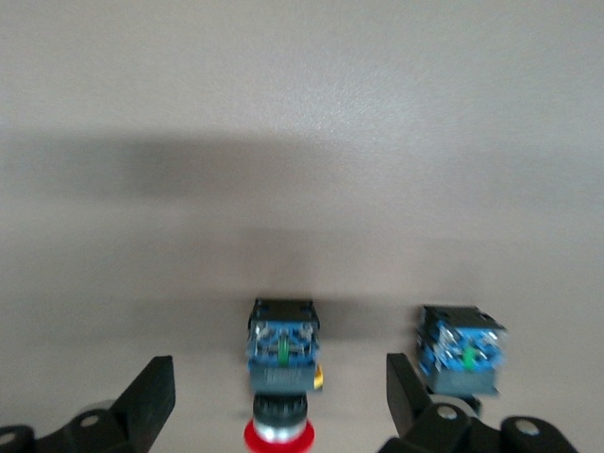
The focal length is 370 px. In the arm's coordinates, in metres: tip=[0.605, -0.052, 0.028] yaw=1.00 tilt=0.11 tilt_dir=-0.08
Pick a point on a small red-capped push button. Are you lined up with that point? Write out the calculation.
Small red-capped push button: at (280, 377)
Spot straight below the gripper: (280, 347)
Offset right in the image ≈ 0.001 m
Offset up in the image ≈ -0.016 m
Image right, in the arm's axes = (cos(yaw), sin(yaw)) = (cos(1.00), sin(1.00)) = (0.540, 0.841)
Image up, in the arm's axes = (-sin(yaw), cos(yaw)) = (-0.841, 0.540)
Move = offset right * image right + offset up * image up = 0.001 * (0.540, 0.841) + (-0.016) * (-0.841, 0.540) = (0.014, -0.008) m
Goal = tip + move = (0.605, -0.052) + (0.014, -0.008) = (0.619, -0.060) m
Distance to move = sqrt(0.014^2 + (-0.008)^2) = 0.016 m
Lined up (within 0.02 m)? 0.016 < 0.02, so yes
